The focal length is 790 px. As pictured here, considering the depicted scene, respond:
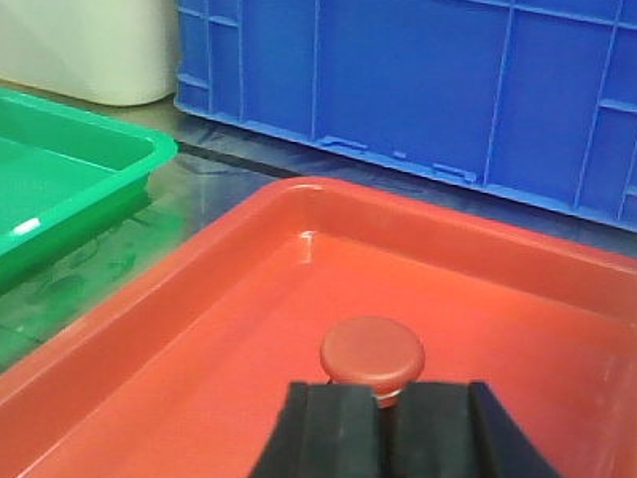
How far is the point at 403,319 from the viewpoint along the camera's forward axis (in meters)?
0.419

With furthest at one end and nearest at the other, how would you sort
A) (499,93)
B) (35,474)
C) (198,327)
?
(499,93), (198,327), (35,474)

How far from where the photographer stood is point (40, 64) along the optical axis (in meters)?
0.661

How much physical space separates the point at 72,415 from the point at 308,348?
0.368 ft

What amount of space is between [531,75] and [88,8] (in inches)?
13.31

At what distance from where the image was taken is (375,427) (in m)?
0.105

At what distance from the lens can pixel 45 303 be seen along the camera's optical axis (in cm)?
43.2

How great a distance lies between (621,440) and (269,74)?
0.370 m

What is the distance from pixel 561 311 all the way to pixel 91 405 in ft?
0.800

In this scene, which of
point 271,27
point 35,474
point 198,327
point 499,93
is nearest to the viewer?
point 35,474

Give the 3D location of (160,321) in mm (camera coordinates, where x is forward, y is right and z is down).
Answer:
(395, -77, 40)

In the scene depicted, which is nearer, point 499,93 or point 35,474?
point 35,474

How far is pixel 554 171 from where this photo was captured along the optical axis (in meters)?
0.510

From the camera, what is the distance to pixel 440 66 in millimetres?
518

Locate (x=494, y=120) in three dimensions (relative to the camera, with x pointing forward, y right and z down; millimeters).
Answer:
(513, 116, -79)

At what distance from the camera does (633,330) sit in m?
0.408

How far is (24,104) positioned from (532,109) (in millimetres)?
356

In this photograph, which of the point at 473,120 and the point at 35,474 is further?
the point at 473,120

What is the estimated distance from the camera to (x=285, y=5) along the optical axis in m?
0.556

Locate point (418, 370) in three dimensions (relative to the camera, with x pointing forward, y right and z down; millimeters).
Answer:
(272, 35, 46)

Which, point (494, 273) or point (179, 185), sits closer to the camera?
point (494, 273)

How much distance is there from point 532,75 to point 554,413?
0.748ft

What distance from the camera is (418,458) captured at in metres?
0.100
